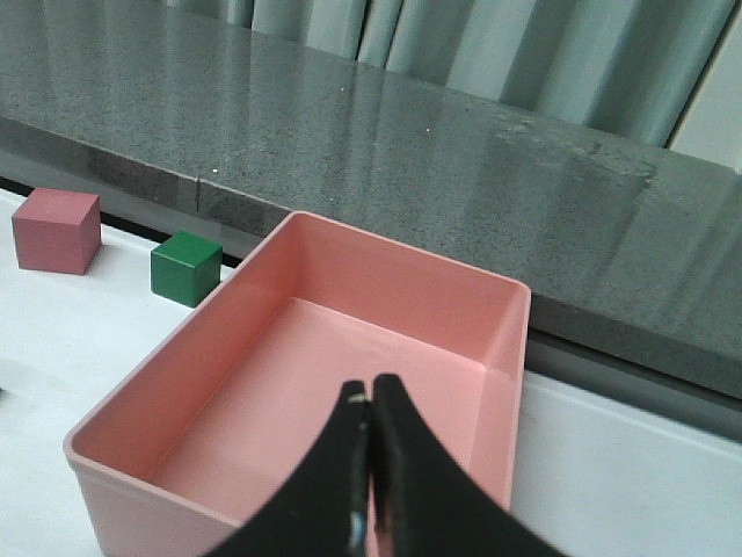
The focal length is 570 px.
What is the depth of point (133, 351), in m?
0.506
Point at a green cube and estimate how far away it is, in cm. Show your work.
Location: (187, 261)
Edges: (173, 299), (196, 236)
Span in pixels = √((196 − 173)² + (299 − 236)²) = 67 px
True span ≈ 6.7 cm
Depth = focal length × true span ÷ span in pixels = 570 × 6.7 ÷ 67 = 57.0 cm
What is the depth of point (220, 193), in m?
0.584
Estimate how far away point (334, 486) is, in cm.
7.5
